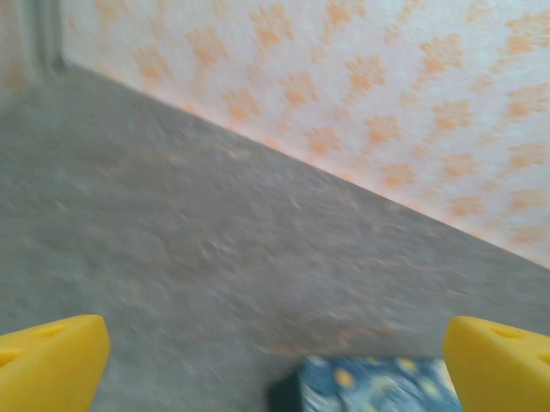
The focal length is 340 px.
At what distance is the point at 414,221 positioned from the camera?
0.571 metres

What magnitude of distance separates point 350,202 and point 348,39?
233mm

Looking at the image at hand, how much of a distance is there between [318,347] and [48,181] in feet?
1.104

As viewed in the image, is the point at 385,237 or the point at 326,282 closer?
the point at 326,282

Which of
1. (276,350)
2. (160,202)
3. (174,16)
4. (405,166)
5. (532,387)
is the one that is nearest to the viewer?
(532,387)

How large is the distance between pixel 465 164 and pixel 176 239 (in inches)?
18.09

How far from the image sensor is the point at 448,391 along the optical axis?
11.53 inches

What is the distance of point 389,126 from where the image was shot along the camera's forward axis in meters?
0.512

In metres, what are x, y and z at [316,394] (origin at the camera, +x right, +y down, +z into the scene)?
(0.034, 0.139, 0.248)

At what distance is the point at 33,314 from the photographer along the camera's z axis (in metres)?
0.276

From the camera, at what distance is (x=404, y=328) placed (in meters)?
0.417

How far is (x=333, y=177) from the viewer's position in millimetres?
561

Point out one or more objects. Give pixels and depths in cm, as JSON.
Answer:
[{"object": "box", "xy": [379, 387], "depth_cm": 27.1}]

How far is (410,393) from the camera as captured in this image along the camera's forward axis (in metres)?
0.278

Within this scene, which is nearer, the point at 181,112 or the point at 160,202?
the point at 160,202

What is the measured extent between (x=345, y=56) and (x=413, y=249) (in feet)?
0.995

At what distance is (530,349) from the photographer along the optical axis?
71 millimetres

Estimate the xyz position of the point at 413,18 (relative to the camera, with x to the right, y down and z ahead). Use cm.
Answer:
(17.5, -23.1, 41.0)
